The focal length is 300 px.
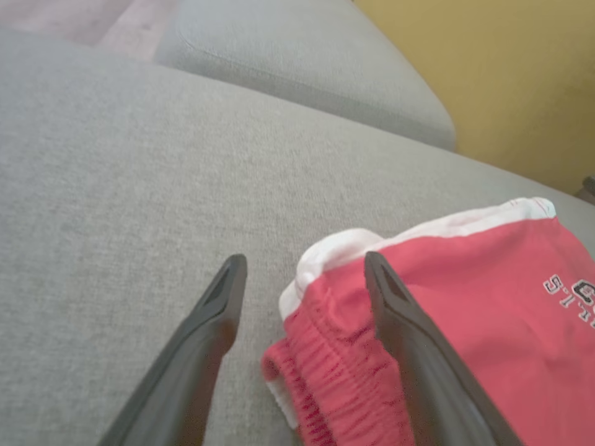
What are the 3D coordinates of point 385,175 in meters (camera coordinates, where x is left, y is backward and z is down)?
(-0.076, -0.260, -0.041)

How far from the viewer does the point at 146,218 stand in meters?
0.15

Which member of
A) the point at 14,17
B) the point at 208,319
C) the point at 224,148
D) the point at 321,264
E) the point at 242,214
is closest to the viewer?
the point at 208,319

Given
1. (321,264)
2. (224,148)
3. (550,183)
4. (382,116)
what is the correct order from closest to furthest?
1. (321,264)
2. (224,148)
3. (382,116)
4. (550,183)

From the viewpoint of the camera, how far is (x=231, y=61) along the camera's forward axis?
43.7 centimetres

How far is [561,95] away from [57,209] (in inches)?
27.16

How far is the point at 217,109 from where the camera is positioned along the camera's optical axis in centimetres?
25.0

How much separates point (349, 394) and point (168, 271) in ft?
0.30

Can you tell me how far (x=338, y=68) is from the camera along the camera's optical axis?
1.663 feet

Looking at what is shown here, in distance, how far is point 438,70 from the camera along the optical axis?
2.428ft

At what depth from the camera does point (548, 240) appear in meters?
0.24

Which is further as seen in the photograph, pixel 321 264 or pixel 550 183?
pixel 550 183

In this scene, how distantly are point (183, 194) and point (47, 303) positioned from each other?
0.262 ft

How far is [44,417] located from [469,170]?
397mm

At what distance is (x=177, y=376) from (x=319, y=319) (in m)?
0.05

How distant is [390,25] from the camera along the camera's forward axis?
975 mm

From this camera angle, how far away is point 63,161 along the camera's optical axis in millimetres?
160

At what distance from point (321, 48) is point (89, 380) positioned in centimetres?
56.3

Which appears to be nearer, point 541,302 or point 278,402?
point 278,402

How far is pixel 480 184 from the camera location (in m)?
0.32

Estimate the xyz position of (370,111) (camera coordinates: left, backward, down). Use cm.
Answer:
(-12.2, -51.0, -18.6)

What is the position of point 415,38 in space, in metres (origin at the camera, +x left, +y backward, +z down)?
(-0.328, -0.842, -0.514)

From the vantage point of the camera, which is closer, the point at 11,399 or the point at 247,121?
the point at 11,399
